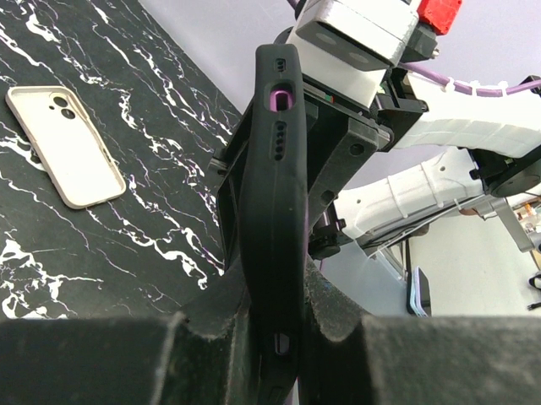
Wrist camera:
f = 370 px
What's the distance to the black case @ (274,168) from the camera position? Roughly is fine. Approx. 7 centimetres
What's the camera's distance to pixel (185,142)? Roughly is fine. Approx. 59 centimetres
Quick one: how much further out is pixel (222,125) than pixel (75,267)? Roughly is fine. Approx. 31 centimetres
How far does the camera sit from pixel (477,123)? Roughly is fine. Approx. 34 centimetres
how far is it pixel (477,123) to the black case @ (274,168)
Roughly is fine. Approx. 35 centimetres
In three-dimensional space, how far apart are pixel (396,272) and pixel (24,82)? Roughly is fine. Approx. 92 centimetres
So how far away from us is pixel (24,82) in this picture? Roughly is fine. Approx. 43 centimetres
